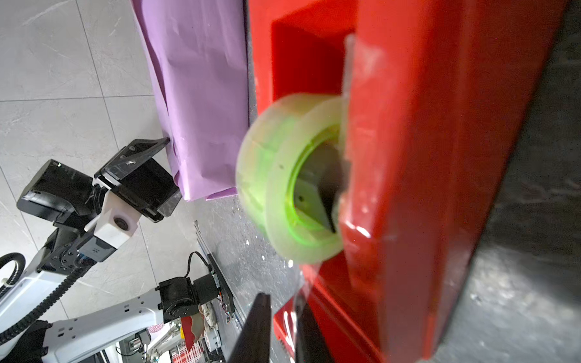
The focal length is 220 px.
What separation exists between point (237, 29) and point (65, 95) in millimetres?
691

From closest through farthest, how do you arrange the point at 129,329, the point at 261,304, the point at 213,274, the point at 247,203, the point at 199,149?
1. the point at 247,203
2. the point at 261,304
3. the point at 199,149
4. the point at 129,329
5. the point at 213,274

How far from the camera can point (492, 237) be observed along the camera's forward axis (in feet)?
0.284

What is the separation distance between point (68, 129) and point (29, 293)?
0.463m

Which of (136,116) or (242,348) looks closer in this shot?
(242,348)

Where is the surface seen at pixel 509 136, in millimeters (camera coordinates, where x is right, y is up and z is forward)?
(66, 13, 69)

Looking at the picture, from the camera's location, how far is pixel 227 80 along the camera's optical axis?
7.98 inches

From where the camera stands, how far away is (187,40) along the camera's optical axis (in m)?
0.171

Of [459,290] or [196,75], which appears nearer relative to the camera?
[459,290]

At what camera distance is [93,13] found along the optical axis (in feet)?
1.855

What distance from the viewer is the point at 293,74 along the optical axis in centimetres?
6.7

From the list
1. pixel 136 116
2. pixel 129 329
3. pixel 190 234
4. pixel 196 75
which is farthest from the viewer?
pixel 190 234

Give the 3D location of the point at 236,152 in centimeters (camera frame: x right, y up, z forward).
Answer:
(-6.1, 3.0, 23.7)

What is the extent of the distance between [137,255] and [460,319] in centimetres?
91.6

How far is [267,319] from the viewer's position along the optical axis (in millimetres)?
79

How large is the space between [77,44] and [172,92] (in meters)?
0.669

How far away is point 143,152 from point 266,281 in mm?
226

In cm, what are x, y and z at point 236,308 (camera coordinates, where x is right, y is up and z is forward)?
(-12.9, -28.3, 51.3)

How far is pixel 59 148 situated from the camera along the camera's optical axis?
0.579 metres

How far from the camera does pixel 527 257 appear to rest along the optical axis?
3.16 inches

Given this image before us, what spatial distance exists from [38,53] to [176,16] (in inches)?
27.20

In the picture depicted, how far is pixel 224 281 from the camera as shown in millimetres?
558

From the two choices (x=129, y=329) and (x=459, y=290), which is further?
(x=129, y=329)
